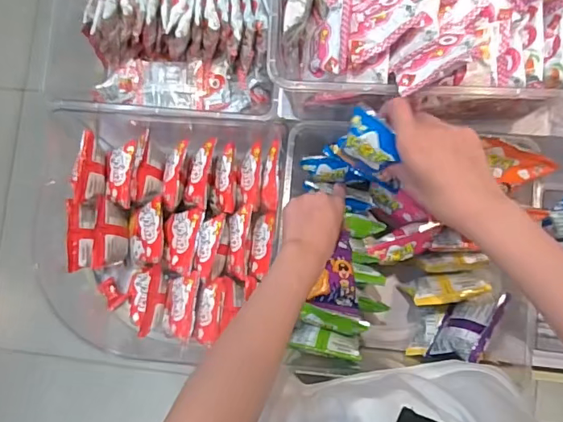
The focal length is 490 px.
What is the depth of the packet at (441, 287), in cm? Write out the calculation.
Edges: (402, 291), (491, 282)
Real size ≈ 11.4 cm
Apparent size = √((491 - 402)² + (291 - 282)²) = 89 px
Depth = focal length · real size / apparent size = 490 · 11.4 / 89 = 62.8 cm
